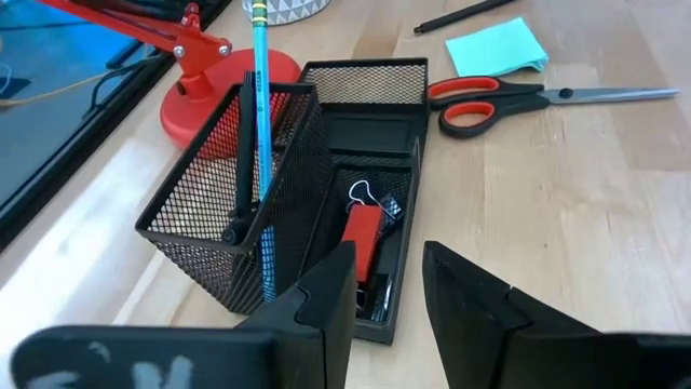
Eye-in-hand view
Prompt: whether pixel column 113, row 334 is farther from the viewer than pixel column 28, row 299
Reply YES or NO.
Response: NO.

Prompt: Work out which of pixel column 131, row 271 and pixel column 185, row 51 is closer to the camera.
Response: Pixel column 131, row 271.

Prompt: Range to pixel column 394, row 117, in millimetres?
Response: 315 millimetres.

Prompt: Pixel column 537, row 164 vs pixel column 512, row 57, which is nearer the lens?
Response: Pixel column 537, row 164.

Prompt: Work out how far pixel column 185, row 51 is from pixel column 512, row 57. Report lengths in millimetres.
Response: 295 millimetres.

